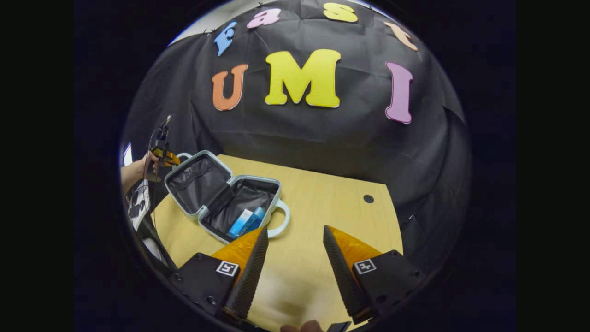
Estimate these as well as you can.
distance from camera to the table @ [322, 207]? 0.569 meters
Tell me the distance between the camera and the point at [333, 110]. 0.608 meters
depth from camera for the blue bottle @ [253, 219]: 0.424 meters
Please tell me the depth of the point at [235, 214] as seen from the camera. 0.507 meters
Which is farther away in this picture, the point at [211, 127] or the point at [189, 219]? the point at [211, 127]
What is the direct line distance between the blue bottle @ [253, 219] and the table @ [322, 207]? 0.274 meters
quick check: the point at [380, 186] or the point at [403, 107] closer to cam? the point at [403, 107]
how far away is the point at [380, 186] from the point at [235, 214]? 0.693 meters
